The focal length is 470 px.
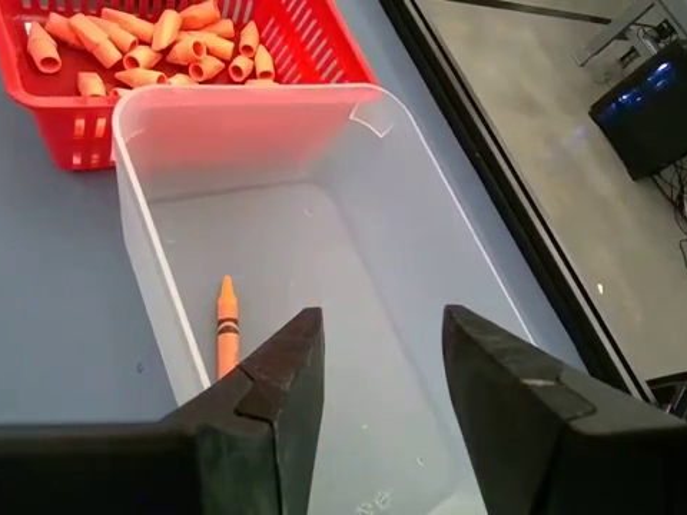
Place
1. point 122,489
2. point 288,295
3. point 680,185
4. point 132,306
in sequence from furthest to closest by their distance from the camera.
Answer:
point 680,185
point 288,295
point 132,306
point 122,489

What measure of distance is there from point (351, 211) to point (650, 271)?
2.149m

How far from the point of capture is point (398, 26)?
366 mm

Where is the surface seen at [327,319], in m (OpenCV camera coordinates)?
(-0.008, 0.030, 0.221)

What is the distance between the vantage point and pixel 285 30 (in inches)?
10.44

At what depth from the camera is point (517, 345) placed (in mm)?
82

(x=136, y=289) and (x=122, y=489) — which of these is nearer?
(x=122, y=489)

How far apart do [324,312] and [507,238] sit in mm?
155

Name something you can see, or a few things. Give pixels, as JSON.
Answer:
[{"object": "clear bin", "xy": [307, 245]}]

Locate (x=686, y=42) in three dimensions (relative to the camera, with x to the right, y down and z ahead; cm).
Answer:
(150.4, -94.6, 203.0)

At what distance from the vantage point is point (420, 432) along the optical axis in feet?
0.710

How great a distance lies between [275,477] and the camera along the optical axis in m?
0.063

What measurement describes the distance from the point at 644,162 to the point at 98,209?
259.0 cm

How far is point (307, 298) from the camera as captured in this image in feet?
0.724

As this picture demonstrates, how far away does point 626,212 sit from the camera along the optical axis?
208.7 centimetres

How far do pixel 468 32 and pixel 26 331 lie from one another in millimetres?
2375

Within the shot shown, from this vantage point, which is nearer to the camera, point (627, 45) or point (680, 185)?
point (680, 185)

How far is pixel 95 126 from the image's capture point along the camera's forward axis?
0.167 metres
